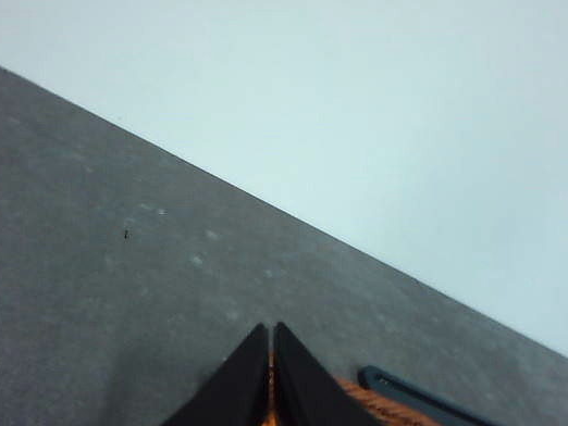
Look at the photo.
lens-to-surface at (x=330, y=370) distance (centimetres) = 49.3
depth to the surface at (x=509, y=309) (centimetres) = 98.8
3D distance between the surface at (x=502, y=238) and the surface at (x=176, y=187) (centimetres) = 60.0
